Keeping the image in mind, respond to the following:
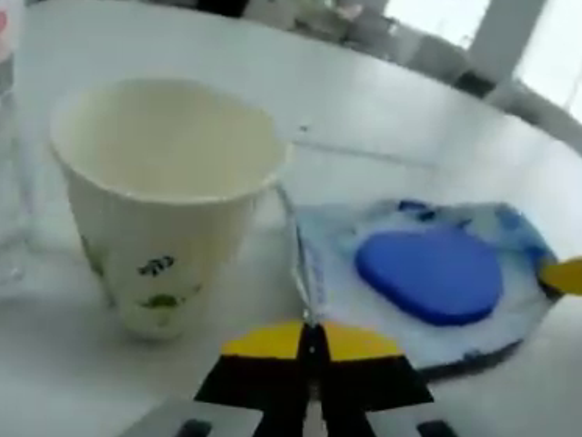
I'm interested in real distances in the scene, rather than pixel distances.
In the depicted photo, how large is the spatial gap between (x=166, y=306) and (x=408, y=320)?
0.113m

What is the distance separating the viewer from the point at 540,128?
75.70 inches

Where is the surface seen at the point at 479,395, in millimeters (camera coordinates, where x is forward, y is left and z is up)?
(131, -93, -93)

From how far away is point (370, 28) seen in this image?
7.886 feet

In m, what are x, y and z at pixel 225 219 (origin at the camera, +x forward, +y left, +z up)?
(0.076, 0.015, 0.000)

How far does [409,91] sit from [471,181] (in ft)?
1.197

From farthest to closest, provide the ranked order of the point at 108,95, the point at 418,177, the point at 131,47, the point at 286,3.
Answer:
the point at 286,3 → the point at 131,47 → the point at 418,177 → the point at 108,95

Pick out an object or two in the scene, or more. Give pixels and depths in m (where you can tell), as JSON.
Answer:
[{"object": "clear plastic pouch", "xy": [336, 259]}, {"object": "paper cup", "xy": [167, 198]}, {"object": "white table", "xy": [211, 50], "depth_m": 0.424}]

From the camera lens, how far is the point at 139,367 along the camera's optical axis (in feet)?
0.342

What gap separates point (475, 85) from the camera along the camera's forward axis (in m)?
2.035

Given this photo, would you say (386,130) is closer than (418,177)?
No

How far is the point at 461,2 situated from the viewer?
2.542 metres

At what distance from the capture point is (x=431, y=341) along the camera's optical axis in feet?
0.459

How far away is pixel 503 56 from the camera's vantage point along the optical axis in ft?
7.103

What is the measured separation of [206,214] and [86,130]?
0.051 m

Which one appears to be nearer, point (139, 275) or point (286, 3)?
point (139, 275)

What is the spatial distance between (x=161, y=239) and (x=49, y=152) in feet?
0.536

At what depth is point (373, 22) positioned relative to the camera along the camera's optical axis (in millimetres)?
2400
